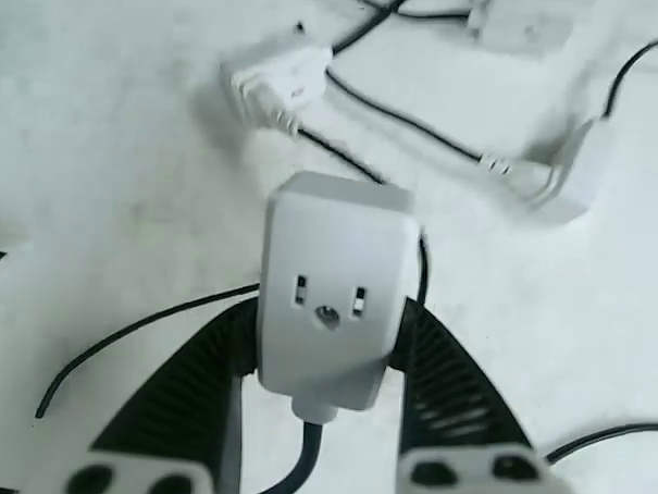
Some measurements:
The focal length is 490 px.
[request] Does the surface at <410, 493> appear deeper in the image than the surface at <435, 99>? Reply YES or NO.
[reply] NO
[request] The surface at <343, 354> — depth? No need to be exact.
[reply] roughly 0.12 metres
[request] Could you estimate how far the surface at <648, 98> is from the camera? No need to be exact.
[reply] roughly 0.29 metres
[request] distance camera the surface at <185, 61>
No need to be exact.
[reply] roughly 0.28 metres
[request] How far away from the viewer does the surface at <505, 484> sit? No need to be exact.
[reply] roughly 0.07 metres
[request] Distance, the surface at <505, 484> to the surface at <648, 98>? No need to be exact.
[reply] roughly 0.30 metres
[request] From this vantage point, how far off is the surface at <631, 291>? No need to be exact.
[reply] roughly 0.26 metres
